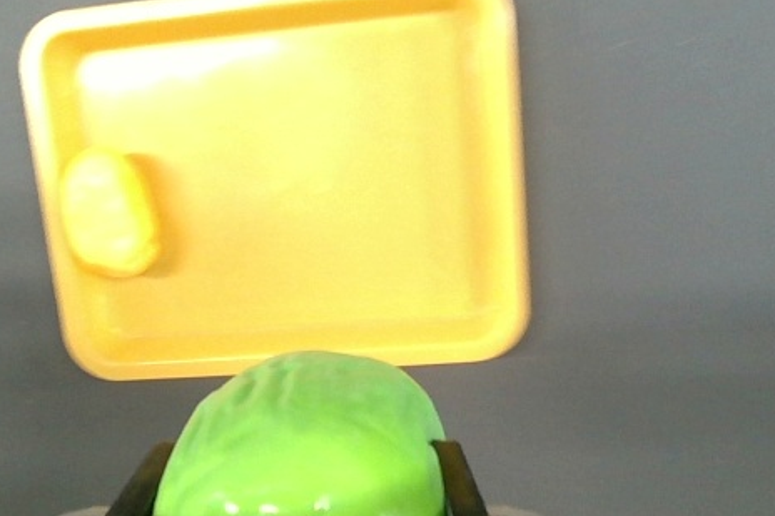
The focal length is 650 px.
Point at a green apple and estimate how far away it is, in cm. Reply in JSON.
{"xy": [299, 501], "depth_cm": 11.4}
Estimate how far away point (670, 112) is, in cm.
43.6
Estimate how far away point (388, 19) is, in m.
0.438
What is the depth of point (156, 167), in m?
0.467
